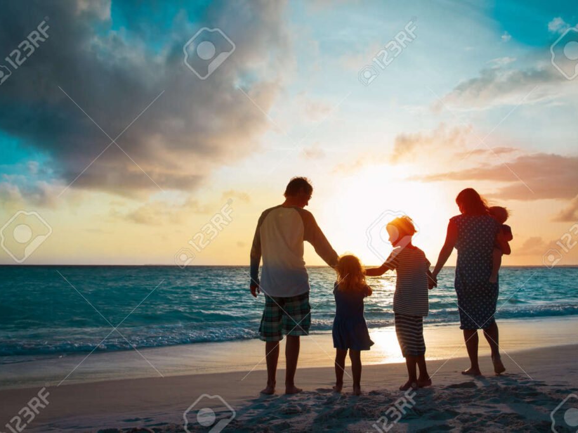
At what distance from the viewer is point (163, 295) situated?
69.8 ft

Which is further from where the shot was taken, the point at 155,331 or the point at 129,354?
the point at 155,331

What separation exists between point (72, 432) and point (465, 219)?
152 inches

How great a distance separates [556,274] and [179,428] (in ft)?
180

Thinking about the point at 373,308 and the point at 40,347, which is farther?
the point at 373,308

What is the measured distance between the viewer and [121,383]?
5.33 metres

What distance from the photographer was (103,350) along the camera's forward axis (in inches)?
323

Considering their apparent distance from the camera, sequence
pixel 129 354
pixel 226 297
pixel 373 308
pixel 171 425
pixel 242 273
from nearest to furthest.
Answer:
pixel 171 425 → pixel 129 354 → pixel 373 308 → pixel 226 297 → pixel 242 273

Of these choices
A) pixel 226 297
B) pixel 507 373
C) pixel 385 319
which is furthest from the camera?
pixel 226 297

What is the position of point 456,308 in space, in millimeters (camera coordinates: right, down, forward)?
(5762, 3170, 16185)

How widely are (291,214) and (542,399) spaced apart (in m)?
2.48

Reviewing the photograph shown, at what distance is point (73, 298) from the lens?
20.3 m

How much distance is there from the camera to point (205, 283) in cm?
2820

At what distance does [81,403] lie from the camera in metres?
4.40

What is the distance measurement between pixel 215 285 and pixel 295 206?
2291 centimetres

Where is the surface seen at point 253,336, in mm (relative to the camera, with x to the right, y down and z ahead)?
(-705, 2401, 9426)

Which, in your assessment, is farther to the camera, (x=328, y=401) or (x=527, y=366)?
(x=527, y=366)

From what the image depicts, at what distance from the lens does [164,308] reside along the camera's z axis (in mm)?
16889

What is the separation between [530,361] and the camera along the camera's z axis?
6.09 meters

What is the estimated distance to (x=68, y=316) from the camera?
15300 mm

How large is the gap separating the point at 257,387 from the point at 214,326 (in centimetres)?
632

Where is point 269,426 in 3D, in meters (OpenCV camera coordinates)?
(-0.13, 1.41, 3.18)

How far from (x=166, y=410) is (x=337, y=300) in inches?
68.4
